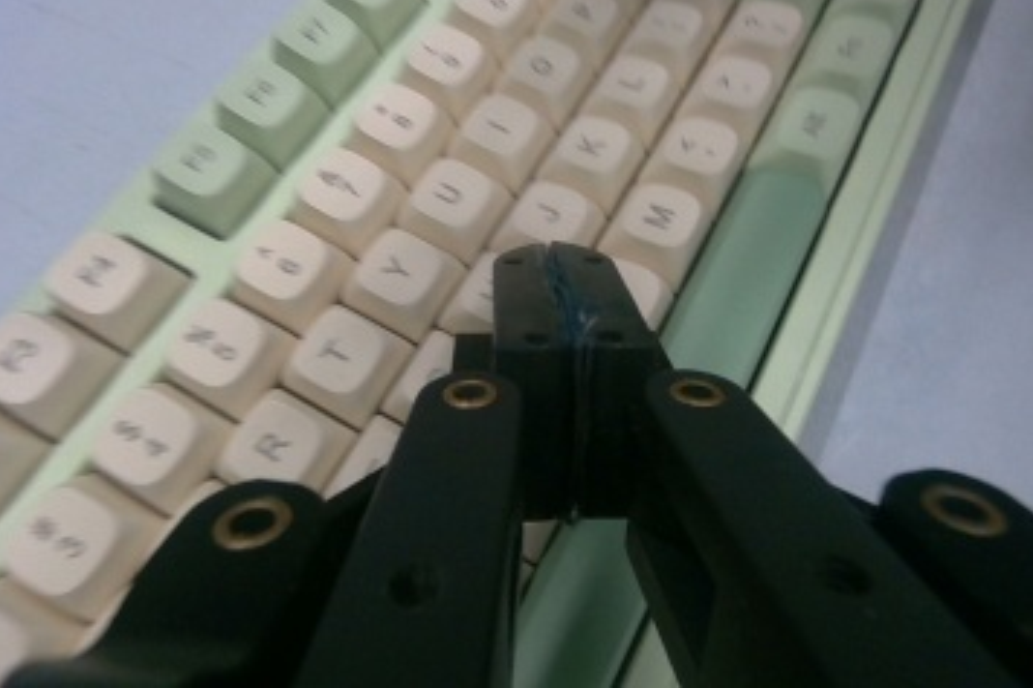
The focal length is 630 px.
Grasp planning: width of the pale green key located at 271,111? Use metres.
0.018 meters
For this image, determine the depth of the pale green key located at 271,111. Use metres.
0.127 meters
